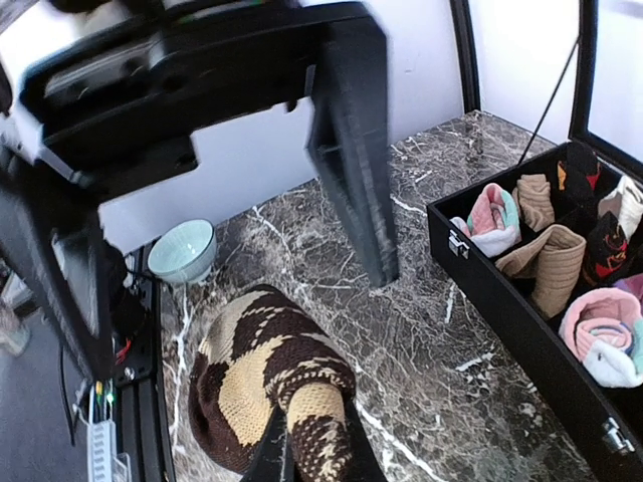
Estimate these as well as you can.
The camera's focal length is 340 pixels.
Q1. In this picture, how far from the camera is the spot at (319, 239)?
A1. About 48.3 centimetres

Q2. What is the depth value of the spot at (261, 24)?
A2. About 8.3 centimetres

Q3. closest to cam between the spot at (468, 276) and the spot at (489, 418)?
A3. The spot at (489, 418)

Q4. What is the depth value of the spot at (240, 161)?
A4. About 59.0 centimetres

